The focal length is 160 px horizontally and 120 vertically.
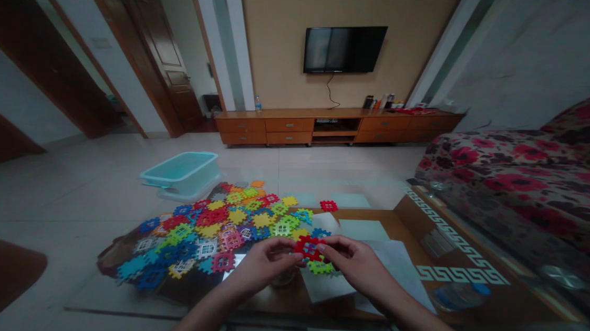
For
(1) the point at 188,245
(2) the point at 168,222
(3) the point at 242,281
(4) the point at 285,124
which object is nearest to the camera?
(3) the point at 242,281

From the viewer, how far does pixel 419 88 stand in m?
1.973

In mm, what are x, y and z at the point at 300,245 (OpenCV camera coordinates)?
(10, 197, 302)

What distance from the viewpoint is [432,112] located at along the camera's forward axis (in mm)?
1929

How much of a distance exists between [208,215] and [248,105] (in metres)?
1.857

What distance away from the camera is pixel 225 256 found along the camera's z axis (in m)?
0.385

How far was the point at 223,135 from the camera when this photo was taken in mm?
1888

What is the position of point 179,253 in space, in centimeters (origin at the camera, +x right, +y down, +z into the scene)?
(-29.1, 29.4, 38.0)

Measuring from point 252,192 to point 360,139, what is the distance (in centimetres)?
170.3

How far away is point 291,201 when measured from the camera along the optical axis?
573 millimetres

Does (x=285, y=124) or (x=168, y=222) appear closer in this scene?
(x=168, y=222)

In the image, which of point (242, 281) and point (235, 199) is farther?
point (235, 199)

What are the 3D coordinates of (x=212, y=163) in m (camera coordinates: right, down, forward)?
(-0.334, -0.011, 0.632)

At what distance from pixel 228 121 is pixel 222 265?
5.863ft

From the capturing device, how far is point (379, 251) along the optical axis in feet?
2.433

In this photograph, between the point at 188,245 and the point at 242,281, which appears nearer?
the point at 242,281

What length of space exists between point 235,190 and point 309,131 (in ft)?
4.484

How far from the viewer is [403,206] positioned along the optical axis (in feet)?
3.015

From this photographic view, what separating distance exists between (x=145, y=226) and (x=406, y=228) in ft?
3.710

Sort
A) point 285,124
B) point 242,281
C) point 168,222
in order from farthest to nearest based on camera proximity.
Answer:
point 285,124 → point 168,222 → point 242,281

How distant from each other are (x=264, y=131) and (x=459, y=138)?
1.534 metres

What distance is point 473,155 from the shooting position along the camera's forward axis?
3.118 ft

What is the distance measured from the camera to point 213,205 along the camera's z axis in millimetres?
520
